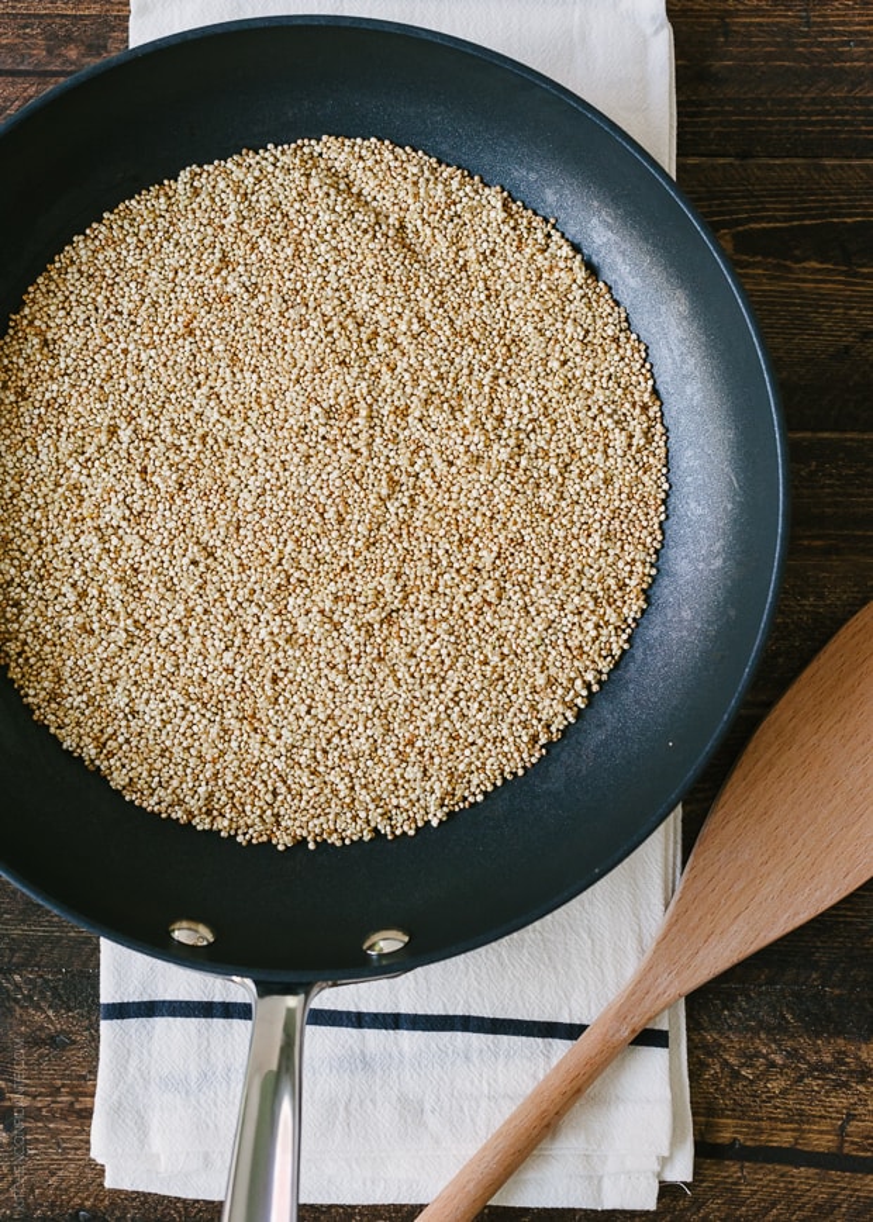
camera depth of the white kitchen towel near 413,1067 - 511mm
